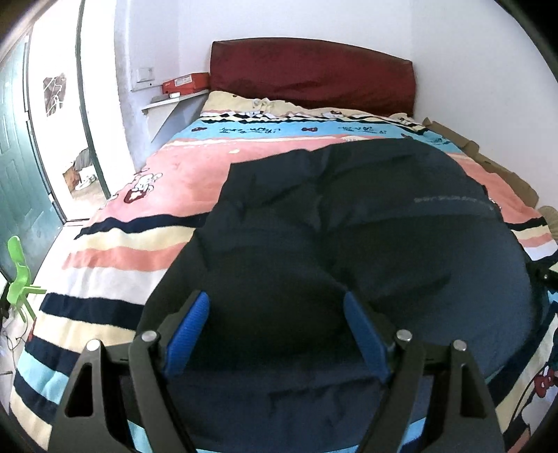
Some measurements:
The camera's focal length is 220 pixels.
Give me the difference in range between point 116,148 and point 387,260, the first being farther. In millimeters, please. Digits only.
Answer:
679
Which object lies further away from the lens, point 301,273 or point 140,300?
Answer:
point 140,300
Estimate depth: point 220,320. In millimeters, please. Digits only.
Answer:
115
